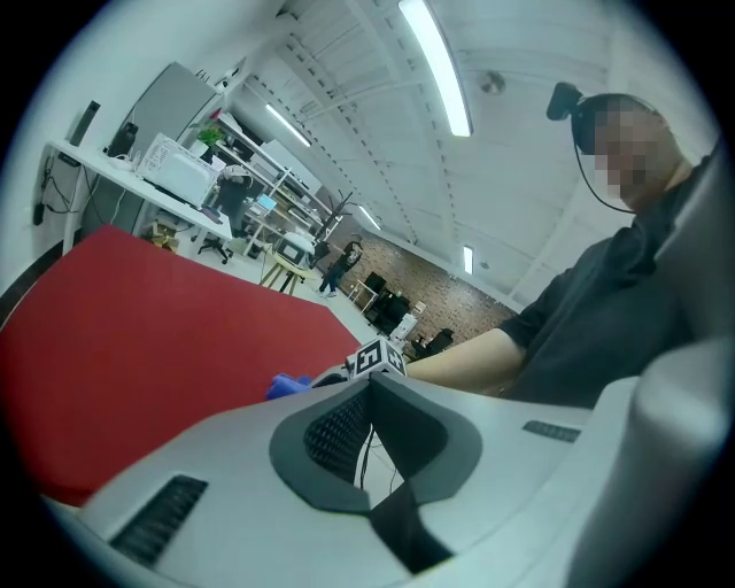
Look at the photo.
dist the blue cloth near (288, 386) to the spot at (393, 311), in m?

About 4.73 m.

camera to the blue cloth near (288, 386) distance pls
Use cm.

Looks like 26 cm.

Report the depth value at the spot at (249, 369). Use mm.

Somewhere near 321 mm.

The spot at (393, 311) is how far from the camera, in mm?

Roughly 4898 mm from the viewpoint.

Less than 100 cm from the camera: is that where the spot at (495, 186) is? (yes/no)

No.

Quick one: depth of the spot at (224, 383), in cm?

Close to 25 cm.

